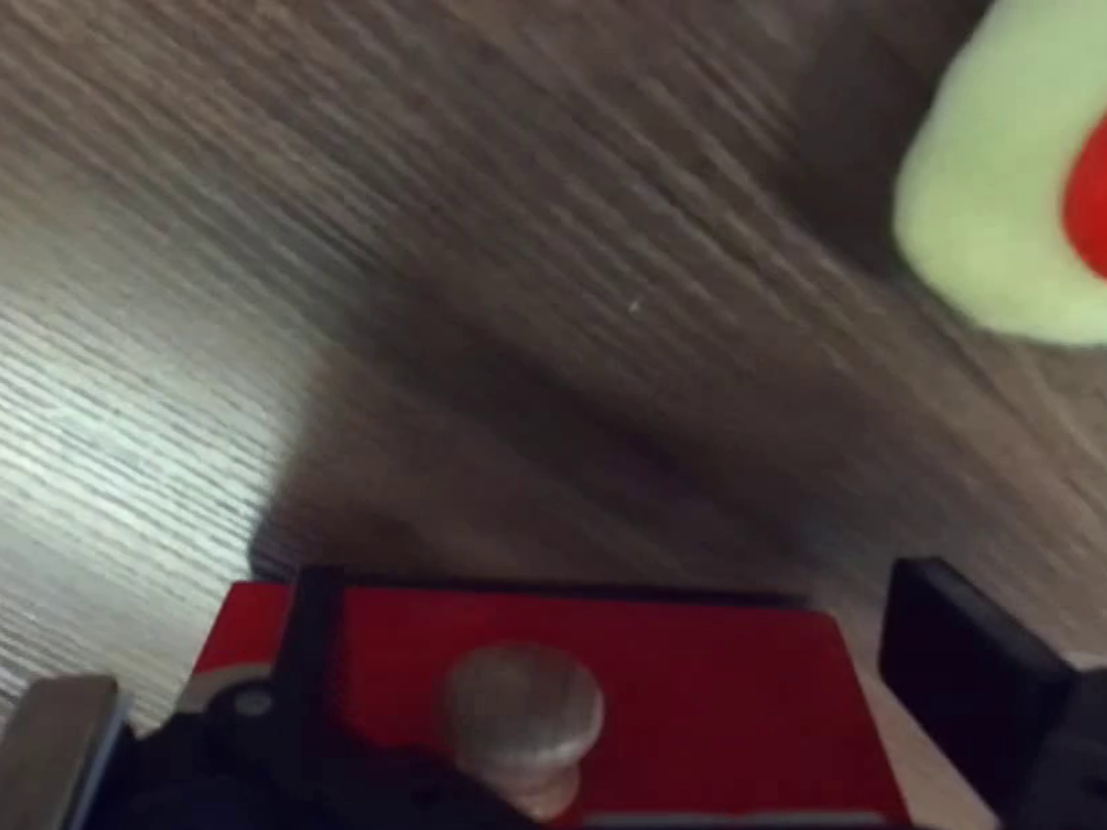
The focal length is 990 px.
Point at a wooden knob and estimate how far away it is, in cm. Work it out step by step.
Pixel: (525, 711)
Endpoints: (442, 693), (589, 751)
Apparent size = sqrt((589 - 442)^2 + (751 - 693)^2) = 158 px
Real size ≈ 2.3 cm
Distance from the camera = focal length * real size / apparent size = 990 * 2.3 / 158 = 14.4 cm
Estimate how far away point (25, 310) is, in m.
0.172
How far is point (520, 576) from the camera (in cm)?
19.6
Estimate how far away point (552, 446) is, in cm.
17.7
